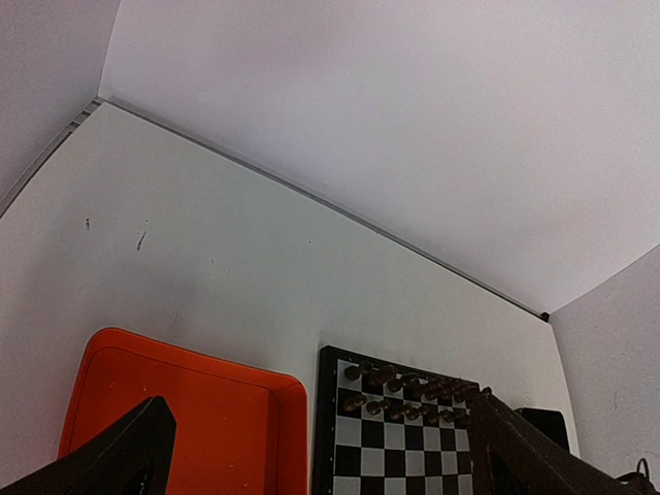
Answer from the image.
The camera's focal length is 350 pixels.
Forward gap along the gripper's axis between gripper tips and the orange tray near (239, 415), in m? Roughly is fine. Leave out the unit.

0.14

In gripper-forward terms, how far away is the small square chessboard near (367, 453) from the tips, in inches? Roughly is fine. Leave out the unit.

5

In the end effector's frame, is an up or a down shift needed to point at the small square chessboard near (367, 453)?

down

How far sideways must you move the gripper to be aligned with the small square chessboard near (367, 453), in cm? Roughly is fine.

5 to the right

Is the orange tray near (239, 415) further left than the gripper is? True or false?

True

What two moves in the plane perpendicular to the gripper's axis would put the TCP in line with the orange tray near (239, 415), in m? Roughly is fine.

0.07 to the left and 0.18 down

